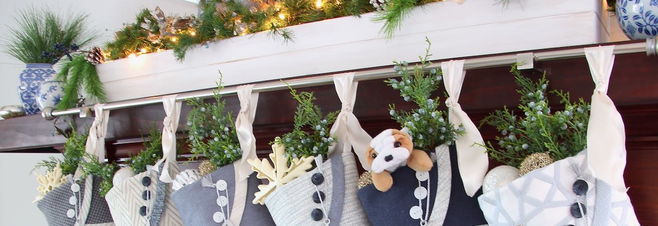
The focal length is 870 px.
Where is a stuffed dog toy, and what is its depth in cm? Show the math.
Position in the image: (394, 157)
Edges: (368, 164), (423, 151)
Apparent size = √((423 - 368)² + (164 - 151)²) = 57 px
Physical size ≈ 11.7 cm
Distance from the camera = focal length × physical size / apparent size = 870 × 11.7 / 57 = 178.6 cm
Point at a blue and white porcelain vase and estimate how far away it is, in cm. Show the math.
Position in the image: (33, 85)
Edges: (25, 113), (39, 63)
Apparent size = √((39 - 25)² + (113 - 63)²) = 52 px
Physical size ≈ 15.8 cm
Distance from the camera = focal length × physical size / apparent size = 870 × 15.8 / 52 = 264.3 cm
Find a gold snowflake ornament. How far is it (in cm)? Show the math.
Position in the image: (277, 171)
Edges: (252, 202), (312, 156)
Apparent size = √((312 - 252)² + (202 - 156)²) = 76 px
Physical size ≈ 17.0 cm
Distance from the camera = focal length × physical size / apparent size = 870 × 17.0 / 76 = 194.6 cm
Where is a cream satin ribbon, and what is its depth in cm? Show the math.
Position in the image: (604, 123)
Edges: (598, 46), (613, 187)
Apparent size = √((613 - 598)² + (187 - 46)²) = 142 px
Physical size ≈ 26.2 cm
Distance from the camera = focal length × physical size / apparent size = 870 × 26.2 / 142 = 160.5 cm
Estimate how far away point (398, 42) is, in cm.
200.3
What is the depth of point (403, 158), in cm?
177.5
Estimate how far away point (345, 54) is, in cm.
207.4
